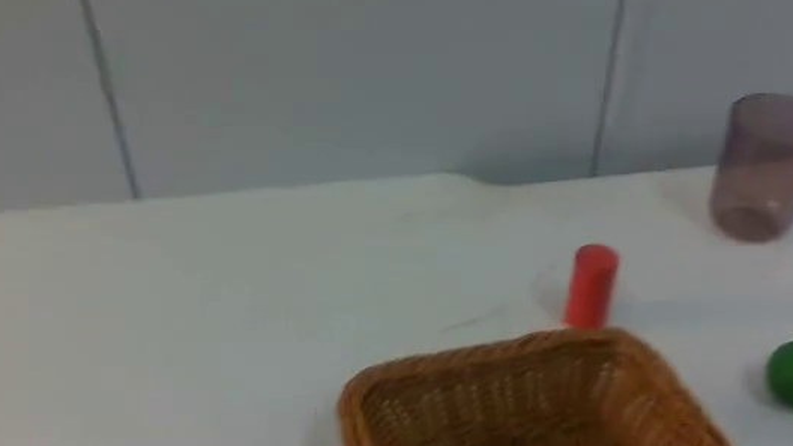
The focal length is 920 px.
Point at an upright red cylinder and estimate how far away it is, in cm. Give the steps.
Pixel: (592, 284)
Edges: (570, 283), (611, 291)
Size in the image = sqrt((611 - 570)^2 + (291 - 283)^2) = 42 px
Physical size: about 2.8 cm
Distance = focal length * physical size / size in the image = 920 * 2.8 / 42 = 61.3 cm
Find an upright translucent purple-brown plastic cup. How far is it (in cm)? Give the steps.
Pixel: (766, 168)
Edges: (749, 241), (784, 95)
Size in the image = sqrt((784 - 749)^2 + (241 - 95)^2) = 150 px
Physical size: about 11.3 cm
Distance = focal length * physical size / size in the image = 920 * 11.3 / 150 = 69.3 cm
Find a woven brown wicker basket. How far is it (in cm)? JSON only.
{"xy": [491, 364], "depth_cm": 56.4}
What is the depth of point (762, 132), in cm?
70.0
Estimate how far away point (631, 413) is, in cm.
57.0
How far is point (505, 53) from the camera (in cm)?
75.7
